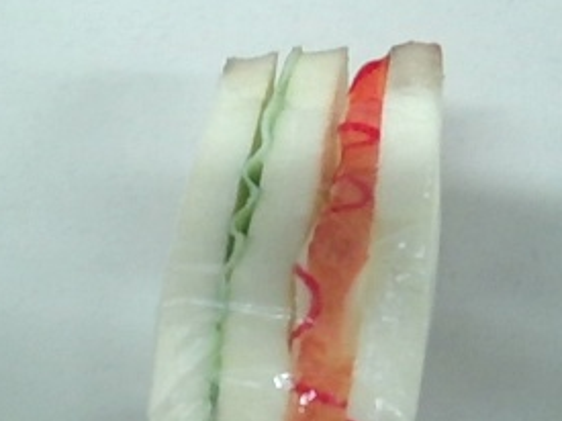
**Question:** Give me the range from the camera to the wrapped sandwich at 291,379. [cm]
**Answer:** It's roughly 12.4 cm from the lens.

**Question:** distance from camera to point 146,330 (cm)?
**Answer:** The camera is 26.1 cm from point 146,330.

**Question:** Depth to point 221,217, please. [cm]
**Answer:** Somewhere near 14.1 cm.

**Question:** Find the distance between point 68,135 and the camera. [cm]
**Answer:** Somewhere near 24.9 cm.

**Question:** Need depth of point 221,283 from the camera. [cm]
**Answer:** Approximately 13.3 cm.

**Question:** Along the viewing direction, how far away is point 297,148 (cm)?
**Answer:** The depth is 15.0 cm.

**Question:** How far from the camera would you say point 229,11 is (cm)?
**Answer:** Looks like 23.8 cm.

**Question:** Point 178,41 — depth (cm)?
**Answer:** It's about 24.1 cm away.

